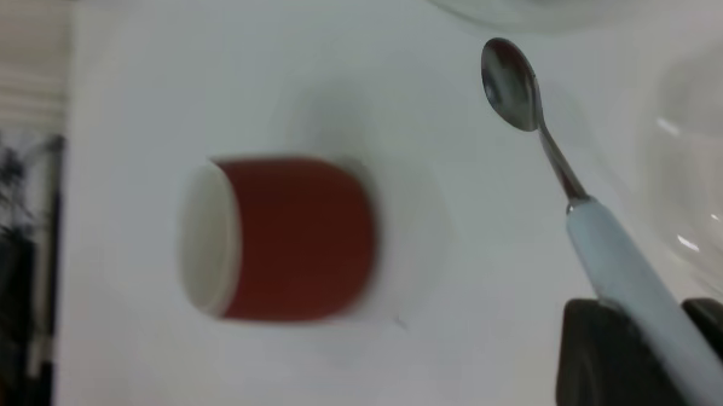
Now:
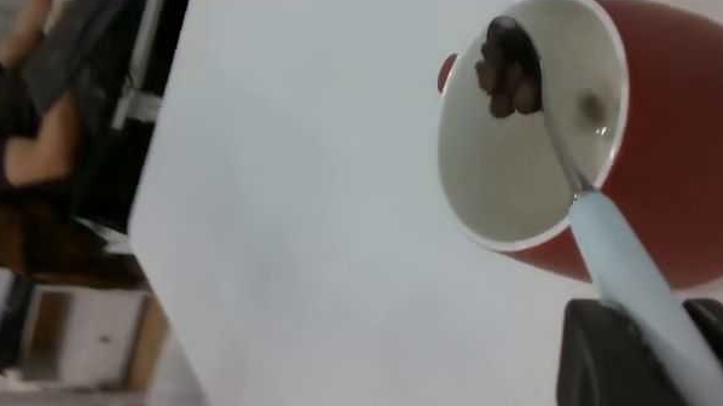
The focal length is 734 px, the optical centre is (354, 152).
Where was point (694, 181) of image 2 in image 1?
[295, 238]
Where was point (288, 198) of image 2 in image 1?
[157, 361]
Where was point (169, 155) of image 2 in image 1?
[70, 370]
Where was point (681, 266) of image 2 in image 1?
[322, 289]
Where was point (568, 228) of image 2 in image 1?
[227, 281]
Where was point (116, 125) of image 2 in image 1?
[32, 372]
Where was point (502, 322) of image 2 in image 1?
[287, 379]
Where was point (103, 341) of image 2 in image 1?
out of view
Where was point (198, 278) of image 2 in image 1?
out of view
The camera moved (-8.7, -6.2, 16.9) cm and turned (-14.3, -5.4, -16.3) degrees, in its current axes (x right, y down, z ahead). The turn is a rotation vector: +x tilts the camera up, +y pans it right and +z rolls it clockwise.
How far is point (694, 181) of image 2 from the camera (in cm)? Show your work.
Same point in image 1: (295, 238)
Lens distortion: small
Corrected for the turn = (295, 238) rotated by (14.3, 5.4, 16.3) degrees = (368, 46)
Parallax in x = 368 - 694 = -326 px
Pixels from centre = 368 - 354 = 14 px
Depth = (focal length * move right - pixels from centre * move ahead) / parallax = (734 * (-8.7) - 14 * 16.9) / (-326) = (-6385.8 - 236.6) / (-326) = -6622.4 / (-326) = 20.3 cm
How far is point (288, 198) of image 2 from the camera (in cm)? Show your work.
Same point in image 1: (157, 361)
Lens distortion: small
Corrected for the turn = (157, 361) rotated by (14.3, 5.4, 16.3) degrees = (211, 122)
Parallax in x = 211 - 288 = -77 px
Pixels from centre = 211 - 354 = -143 px
Depth = (focal length * move right - pixels from centre * move ahead) / parallax = (734 * (-8.7) - (-143) * 16.9) / (-77) = (-6385.8 - (-2416.7)) / (-77) = -3969.1 / (-77) = 51.5 cm
